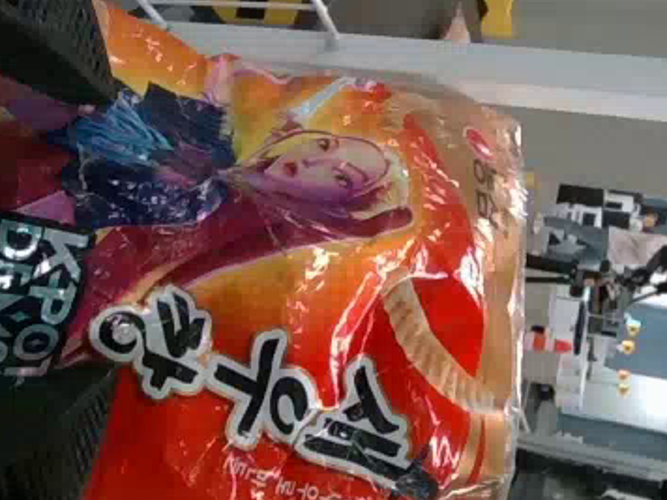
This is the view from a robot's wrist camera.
Depth check: is the spot at [444, 62] in front of the spot at [246, 311] from the camera's point of view? (yes/no)
=> No.
Estimate the camera's range to the spot at [201, 34]. Spell it out.
=> Twenty-nine centimetres.
how far apart the spot at [186, 246] and the spot at [467, 444]
Spell it out.
=> Eight centimetres.
